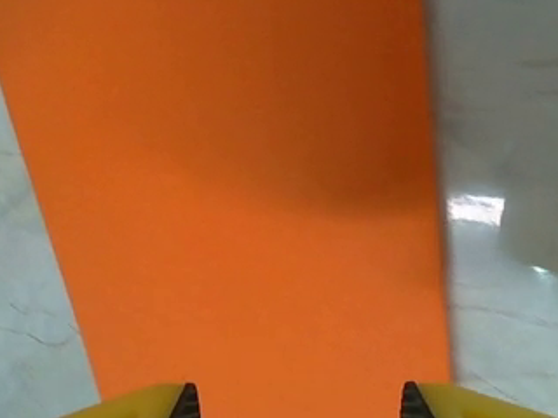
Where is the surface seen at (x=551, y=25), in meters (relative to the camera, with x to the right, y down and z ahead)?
(0.036, -0.024, 0.087)

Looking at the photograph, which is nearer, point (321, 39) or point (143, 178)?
point (321, 39)

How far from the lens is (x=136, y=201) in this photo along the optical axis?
14.4 centimetres

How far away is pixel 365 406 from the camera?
13.8cm

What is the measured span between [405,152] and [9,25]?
8.7 centimetres

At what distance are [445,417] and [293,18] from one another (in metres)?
0.062

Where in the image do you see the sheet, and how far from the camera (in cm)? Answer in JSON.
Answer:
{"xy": [227, 87], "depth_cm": 11.8}

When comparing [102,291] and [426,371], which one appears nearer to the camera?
[426,371]

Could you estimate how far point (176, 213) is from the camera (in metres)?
0.140

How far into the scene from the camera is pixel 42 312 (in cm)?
18.3

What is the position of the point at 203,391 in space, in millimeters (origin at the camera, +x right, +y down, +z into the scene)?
(-18, 42, 163)

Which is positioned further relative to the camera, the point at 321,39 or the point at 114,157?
the point at 114,157

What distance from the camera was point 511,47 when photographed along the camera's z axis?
0.091 meters

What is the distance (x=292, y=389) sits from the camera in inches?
5.79

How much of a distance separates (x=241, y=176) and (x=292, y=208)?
0.011 metres

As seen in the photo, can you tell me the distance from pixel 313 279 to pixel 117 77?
5.3 cm

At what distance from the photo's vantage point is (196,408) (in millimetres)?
91

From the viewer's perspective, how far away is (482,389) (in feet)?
0.398
